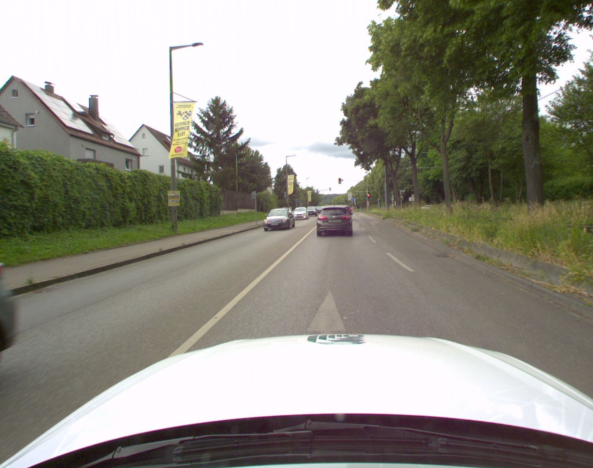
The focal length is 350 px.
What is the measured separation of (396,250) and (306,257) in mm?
3074

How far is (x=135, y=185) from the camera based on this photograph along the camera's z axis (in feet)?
66.5

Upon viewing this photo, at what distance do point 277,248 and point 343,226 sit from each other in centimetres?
462

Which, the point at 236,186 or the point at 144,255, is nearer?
the point at 144,255

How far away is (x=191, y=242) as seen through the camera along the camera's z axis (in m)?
16.6

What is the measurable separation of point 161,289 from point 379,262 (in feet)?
16.5

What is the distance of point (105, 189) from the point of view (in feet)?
58.4

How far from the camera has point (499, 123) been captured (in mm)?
36499

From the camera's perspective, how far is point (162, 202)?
22.8m

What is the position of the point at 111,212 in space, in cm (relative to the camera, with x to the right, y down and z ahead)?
(-899, -112, 1811)

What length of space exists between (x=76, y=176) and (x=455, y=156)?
3921 centimetres

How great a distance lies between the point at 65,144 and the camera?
102ft

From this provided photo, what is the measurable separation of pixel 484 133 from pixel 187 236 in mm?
31332

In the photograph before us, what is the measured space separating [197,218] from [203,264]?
18203mm

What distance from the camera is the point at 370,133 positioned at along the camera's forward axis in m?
24.2

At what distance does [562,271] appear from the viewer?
559 centimetres

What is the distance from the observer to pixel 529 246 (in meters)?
6.94

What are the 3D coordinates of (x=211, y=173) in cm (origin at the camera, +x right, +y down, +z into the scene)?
(-988, -710, 4187)

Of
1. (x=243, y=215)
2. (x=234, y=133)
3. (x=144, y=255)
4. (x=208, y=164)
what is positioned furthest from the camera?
(x=234, y=133)

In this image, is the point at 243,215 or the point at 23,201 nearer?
the point at 23,201

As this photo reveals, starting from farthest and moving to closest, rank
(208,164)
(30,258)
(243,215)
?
1. (208,164)
2. (243,215)
3. (30,258)

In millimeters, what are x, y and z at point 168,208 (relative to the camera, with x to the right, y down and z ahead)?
(-8246, -1704, 23682)

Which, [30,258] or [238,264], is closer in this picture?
[30,258]
